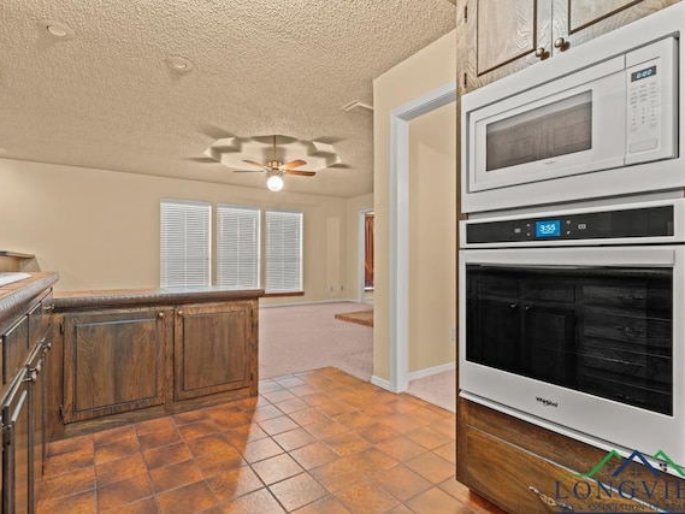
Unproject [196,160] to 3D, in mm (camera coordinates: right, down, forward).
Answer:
(-2284, -1508, 6089)

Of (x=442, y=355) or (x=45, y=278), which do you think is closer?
(x=45, y=278)

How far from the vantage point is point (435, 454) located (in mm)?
2118

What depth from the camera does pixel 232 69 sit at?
3204 mm

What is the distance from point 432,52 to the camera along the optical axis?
2897 mm

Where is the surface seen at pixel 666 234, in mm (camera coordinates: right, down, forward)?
(874, -62, 1079)

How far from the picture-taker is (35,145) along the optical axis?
5.22 meters

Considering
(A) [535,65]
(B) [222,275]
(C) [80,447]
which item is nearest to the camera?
(A) [535,65]

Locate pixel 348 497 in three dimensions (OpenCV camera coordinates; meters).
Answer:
(0.03, 1.06, 1.73)

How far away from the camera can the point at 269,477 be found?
187 cm

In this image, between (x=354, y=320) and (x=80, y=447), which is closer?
(x=80, y=447)

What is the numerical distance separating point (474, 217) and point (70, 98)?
403 cm

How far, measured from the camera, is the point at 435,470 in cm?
196

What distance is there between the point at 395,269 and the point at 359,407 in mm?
1081

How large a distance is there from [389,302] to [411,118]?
1.50 m

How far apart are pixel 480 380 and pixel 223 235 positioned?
280 inches

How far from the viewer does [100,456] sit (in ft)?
6.65

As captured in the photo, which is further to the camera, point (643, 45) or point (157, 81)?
point (157, 81)

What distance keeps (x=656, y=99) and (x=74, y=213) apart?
7610 millimetres

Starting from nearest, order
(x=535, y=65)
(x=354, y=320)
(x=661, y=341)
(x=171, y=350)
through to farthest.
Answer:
(x=661, y=341) → (x=535, y=65) → (x=171, y=350) → (x=354, y=320)

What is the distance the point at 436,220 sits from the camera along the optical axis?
12.0 feet

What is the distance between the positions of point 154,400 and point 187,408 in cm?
23

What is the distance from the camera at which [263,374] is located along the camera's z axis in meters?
3.48
